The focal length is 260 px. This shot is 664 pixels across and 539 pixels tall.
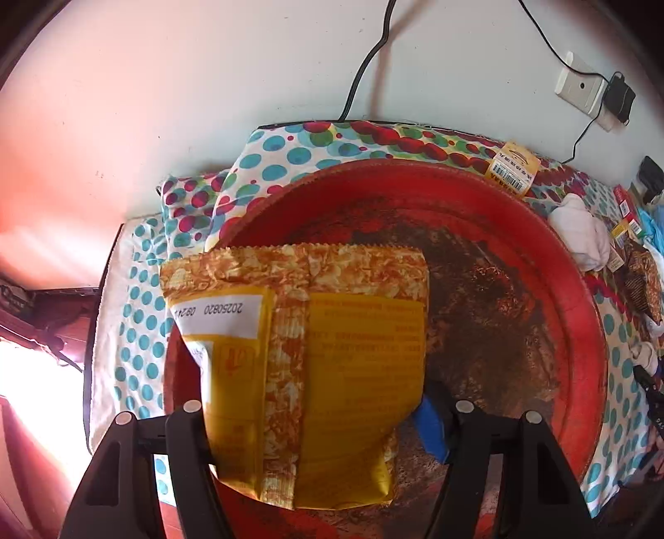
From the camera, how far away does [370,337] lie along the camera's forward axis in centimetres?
8.3

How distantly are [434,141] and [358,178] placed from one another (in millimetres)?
151

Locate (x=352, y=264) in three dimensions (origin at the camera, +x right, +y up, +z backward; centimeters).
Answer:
(0.9, 0.8, -9.4)

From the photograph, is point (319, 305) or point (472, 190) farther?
point (472, 190)

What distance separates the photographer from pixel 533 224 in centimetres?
16.1

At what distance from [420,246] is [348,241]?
0.057 metres

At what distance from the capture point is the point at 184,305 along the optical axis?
0.084 metres

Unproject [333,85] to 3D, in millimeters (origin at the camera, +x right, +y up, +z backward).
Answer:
(6, 234, -230)

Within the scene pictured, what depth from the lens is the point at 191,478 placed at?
0.140ft

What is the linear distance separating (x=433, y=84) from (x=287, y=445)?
357 millimetres

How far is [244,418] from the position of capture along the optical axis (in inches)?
2.62

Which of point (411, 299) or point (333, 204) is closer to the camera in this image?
point (411, 299)

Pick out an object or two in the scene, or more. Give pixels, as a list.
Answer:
- round red tray (581,332)

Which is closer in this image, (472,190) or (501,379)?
(501,379)

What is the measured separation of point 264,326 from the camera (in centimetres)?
7.7

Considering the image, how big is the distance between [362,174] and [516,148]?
223 millimetres

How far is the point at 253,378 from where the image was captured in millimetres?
71

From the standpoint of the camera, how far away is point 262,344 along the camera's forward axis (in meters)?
0.075
